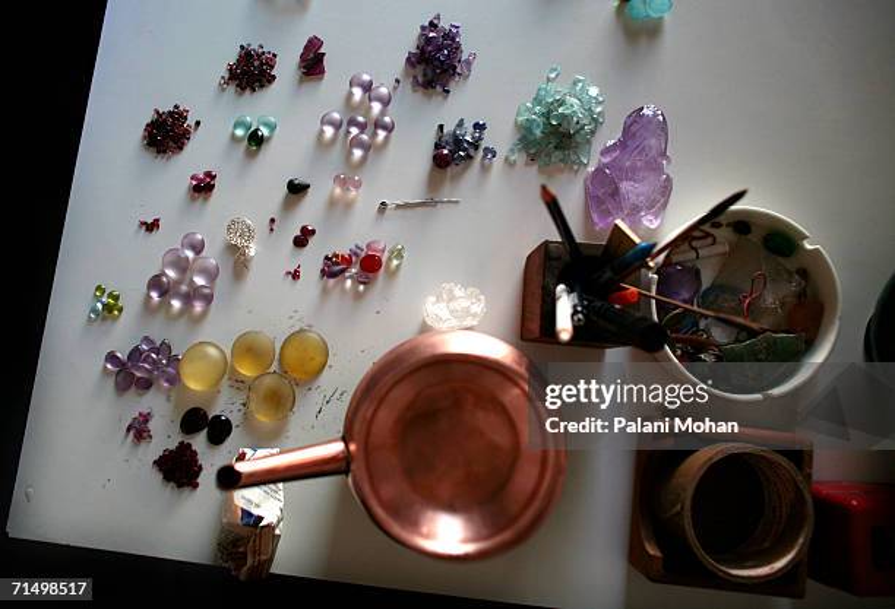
narrower than 9 centimeters, the purple amethyst crystal? Format: JSON
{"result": true}

Figure out the length of the purple amethyst crystal. In cm, please. Format: JSON
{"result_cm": 9.1}

How long is it, the copper pot in cm? Format: JSON
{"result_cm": 20.6}

Which is more close to camera, the purple amethyst crystal or the copper pot handle? Format: JSON
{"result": "copper pot handle"}

What's the copper pot's width in cm? Format: JSON
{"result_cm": 13.3}

Quick one: depth of the white ceramic bowl in cm? Format: JSON
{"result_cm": 67.1}

Wider than 6 centimeters? I mean the white ceramic bowl. Format: JSON
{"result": true}

